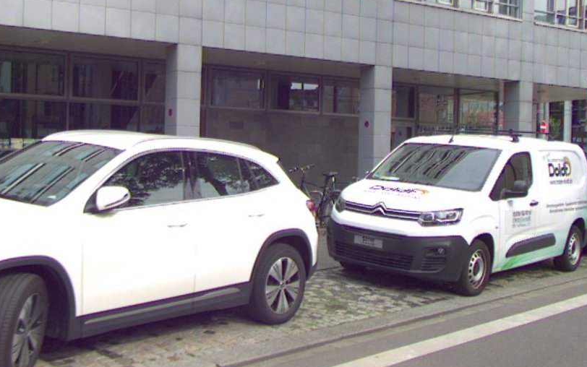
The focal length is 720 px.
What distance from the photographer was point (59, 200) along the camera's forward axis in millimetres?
4674

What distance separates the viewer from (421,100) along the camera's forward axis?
24.3m

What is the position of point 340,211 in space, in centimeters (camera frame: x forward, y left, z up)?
(887, -54, -32)

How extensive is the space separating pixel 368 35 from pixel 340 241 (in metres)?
11.4

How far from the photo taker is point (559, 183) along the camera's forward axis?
10.2m

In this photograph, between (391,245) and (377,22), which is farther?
(377,22)

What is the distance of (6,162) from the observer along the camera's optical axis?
5.81 m

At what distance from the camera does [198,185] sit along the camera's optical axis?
5.79 meters

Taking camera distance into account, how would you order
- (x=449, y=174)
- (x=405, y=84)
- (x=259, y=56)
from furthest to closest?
(x=405, y=84), (x=259, y=56), (x=449, y=174)

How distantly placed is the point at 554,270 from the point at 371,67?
33.5 feet

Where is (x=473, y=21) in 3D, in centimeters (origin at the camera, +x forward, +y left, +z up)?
(2173, -510, 456)

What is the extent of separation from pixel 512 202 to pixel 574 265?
2.35m

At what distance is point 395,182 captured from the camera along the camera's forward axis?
8.99 m

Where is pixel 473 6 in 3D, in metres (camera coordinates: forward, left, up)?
(21.64, -5.11, 4.95)

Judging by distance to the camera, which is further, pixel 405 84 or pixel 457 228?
pixel 405 84

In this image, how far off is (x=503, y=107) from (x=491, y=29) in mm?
5018

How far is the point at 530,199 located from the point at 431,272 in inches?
79.2

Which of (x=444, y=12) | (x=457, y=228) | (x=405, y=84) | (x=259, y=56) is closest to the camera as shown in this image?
(x=457, y=228)

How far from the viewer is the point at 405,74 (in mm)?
22918

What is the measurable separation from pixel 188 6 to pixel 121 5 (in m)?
1.64

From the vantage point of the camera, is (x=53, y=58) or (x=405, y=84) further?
(x=405, y=84)

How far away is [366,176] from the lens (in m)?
9.44

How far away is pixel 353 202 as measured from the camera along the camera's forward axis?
8.80 meters
